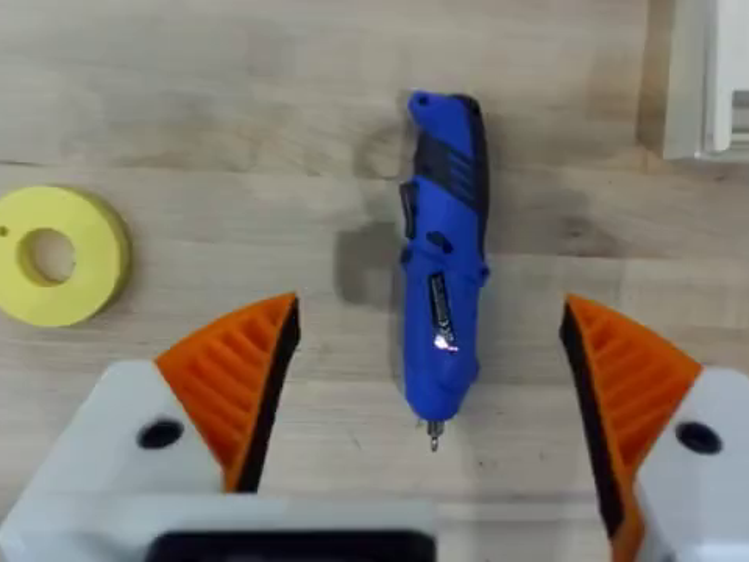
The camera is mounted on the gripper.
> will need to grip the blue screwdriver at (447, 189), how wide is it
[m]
0.053 m
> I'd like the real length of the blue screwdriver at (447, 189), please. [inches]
7.9 in
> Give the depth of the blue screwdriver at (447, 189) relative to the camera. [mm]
345 mm
